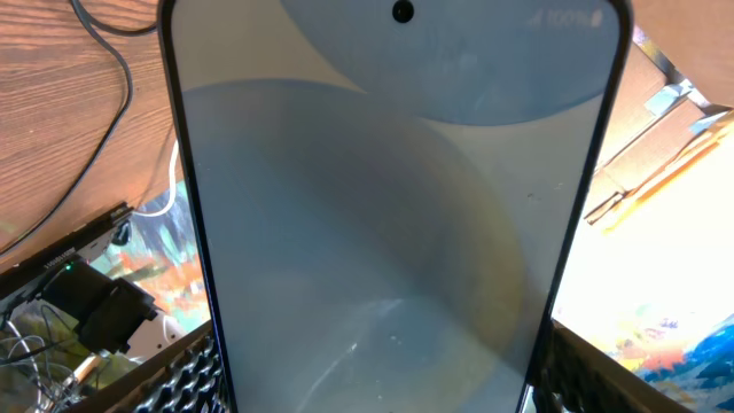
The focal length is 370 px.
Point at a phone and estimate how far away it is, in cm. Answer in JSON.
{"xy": [391, 122], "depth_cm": 6.6}
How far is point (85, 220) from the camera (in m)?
0.53
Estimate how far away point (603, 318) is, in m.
1.05
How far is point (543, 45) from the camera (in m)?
0.06
